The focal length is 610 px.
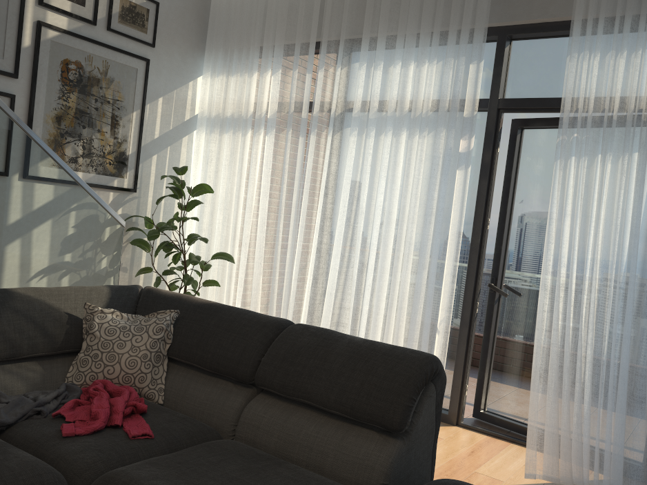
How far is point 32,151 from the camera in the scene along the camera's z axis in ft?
8.89

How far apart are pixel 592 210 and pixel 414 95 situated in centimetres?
126

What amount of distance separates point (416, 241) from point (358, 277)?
1.47 feet

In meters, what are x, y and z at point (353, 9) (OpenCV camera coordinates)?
(0.21, -1.60, 4.23)

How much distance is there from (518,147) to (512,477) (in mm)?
2007

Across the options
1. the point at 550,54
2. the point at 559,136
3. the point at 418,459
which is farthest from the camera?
the point at 550,54

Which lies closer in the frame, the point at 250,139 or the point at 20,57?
the point at 20,57

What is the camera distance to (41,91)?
12.8ft

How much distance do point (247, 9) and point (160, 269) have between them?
213cm

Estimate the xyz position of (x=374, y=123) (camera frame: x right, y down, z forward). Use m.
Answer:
(0.33, -0.77, 3.97)

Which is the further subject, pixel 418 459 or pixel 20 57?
pixel 20 57

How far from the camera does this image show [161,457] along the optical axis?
188cm

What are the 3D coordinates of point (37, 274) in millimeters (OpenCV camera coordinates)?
(-1310, 145, 2792)

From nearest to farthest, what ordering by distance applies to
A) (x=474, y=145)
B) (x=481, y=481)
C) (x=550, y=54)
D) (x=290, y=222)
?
(x=481, y=481) → (x=550, y=54) → (x=474, y=145) → (x=290, y=222)

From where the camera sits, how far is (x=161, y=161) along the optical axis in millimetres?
4748

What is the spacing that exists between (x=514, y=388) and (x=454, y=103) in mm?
1819

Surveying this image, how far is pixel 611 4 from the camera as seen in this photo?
3220mm

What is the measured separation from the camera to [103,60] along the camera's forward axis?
422 cm

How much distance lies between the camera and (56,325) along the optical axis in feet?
8.13

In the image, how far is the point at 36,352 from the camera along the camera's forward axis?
7.81 ft

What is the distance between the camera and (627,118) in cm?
312

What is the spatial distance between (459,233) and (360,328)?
916mm
